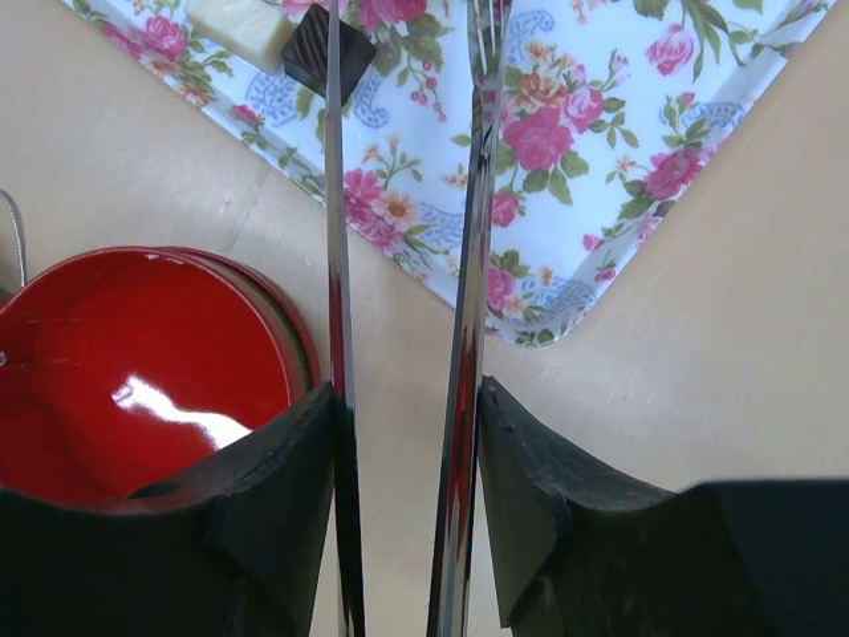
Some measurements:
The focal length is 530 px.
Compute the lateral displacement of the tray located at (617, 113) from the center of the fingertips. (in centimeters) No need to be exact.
Just about 8 centimeters right.
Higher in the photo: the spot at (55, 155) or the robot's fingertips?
In the photo, the spot at (55, 155) appears higher than the robot's fingertips.
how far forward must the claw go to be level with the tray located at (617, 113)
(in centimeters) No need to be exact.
Still 11 centimeters.
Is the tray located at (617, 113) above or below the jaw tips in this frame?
The tray located at (617, 113) appears above the jaw tips in the frame.
